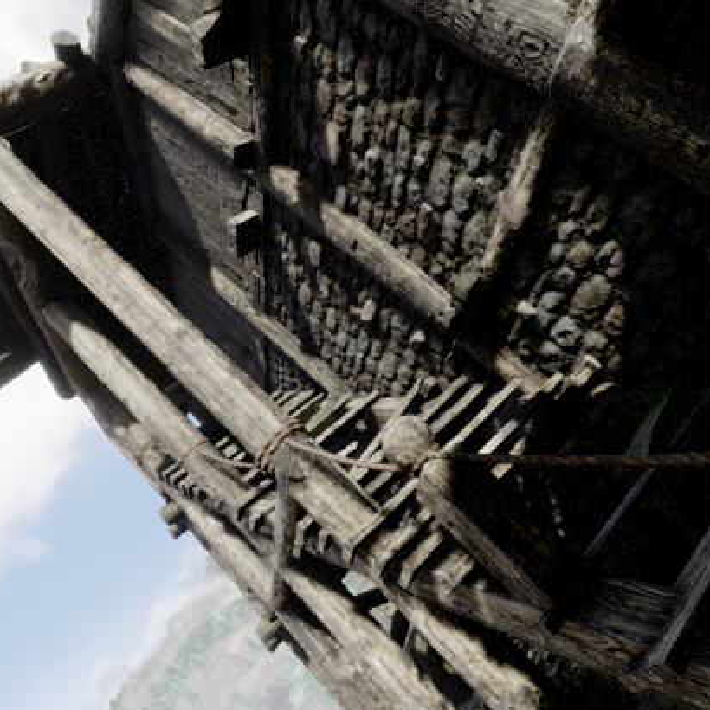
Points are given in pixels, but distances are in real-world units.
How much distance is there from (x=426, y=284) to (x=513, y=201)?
1.41 metres

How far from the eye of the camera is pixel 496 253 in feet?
14.5

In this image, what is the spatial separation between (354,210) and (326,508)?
3.02 m

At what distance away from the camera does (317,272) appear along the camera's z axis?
670cm

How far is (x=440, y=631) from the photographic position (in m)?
3.69

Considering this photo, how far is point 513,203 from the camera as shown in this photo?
4.06 metres

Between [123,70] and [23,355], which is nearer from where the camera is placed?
[123,70]

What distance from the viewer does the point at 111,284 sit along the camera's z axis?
522cm

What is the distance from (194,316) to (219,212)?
3128mm

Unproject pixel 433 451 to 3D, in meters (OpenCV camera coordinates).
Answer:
(0.42, 0.51, 2.83)

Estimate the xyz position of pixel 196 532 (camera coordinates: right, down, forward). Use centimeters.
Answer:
(-289, 331, 1019)

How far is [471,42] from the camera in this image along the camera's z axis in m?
3.66

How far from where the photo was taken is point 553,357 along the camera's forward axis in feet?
15.2

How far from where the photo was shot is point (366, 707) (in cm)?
726

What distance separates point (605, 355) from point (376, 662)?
154 inches

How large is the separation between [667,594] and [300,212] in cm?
504

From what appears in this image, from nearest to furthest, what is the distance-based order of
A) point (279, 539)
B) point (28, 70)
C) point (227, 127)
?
point (279, 539) → point (227, 127) → point (28, 70)

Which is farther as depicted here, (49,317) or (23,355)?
(23,355)

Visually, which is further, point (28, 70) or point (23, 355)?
point (23, 355)

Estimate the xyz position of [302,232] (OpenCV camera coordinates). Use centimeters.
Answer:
(-57, -134, 653)

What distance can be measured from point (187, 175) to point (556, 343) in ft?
18.0

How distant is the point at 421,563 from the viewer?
3.26m

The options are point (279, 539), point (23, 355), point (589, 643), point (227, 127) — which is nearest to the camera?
point (589, 643)
